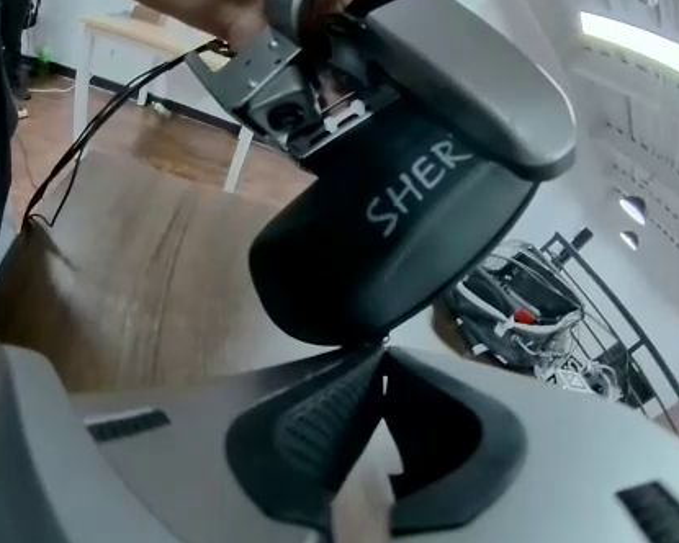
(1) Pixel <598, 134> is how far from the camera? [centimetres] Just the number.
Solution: 228.0
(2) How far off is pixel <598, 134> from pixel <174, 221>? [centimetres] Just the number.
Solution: 527.5
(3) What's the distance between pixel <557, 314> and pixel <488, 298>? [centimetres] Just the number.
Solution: 35.7
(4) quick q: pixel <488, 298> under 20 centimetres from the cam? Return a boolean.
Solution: false
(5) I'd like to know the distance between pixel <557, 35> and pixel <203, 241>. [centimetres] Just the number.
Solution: 354.5
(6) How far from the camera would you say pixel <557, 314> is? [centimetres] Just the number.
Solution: 54.5
